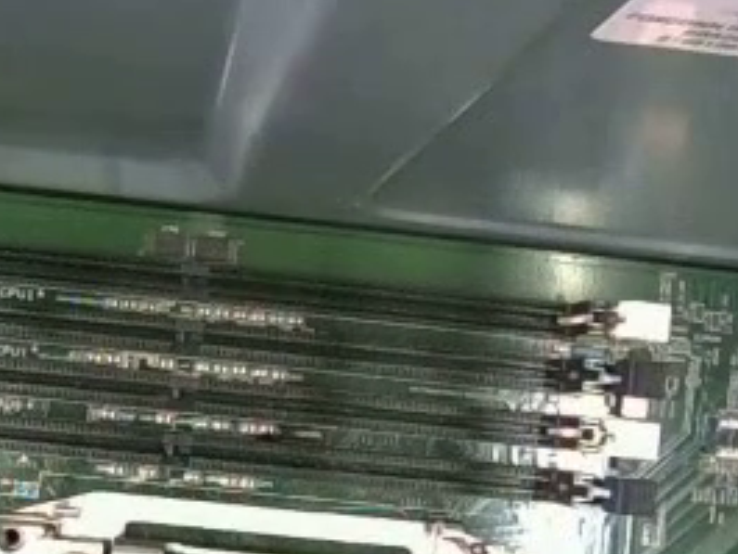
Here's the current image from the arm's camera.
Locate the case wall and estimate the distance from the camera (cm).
<232, 6>, 11 centimetres

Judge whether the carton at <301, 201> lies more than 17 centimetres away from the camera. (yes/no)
not in this picture

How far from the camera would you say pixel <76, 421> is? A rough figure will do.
19 centimetres

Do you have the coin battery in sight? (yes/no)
no

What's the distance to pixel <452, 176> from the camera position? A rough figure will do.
17 centimetres

